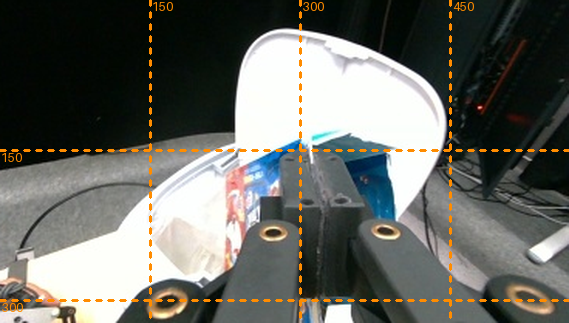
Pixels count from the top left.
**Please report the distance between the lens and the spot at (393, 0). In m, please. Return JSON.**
{"answer_m": 1.42}

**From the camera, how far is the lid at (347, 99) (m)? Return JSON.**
{"answer_m": 0.24}

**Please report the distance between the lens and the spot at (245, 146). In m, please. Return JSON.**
{"answer_m": 0.31}

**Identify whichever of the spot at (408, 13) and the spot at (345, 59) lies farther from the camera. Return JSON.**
{"answer": "spot at (408, 13)"}

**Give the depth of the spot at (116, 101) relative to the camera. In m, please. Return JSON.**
{"answer_m": 1.35}

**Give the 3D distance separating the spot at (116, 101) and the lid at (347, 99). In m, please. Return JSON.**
{"answer_m": 1.34}

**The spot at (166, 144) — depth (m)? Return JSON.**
{"answer_m": 1.72}

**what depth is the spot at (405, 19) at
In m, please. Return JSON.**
{"answer_m": 1.50}

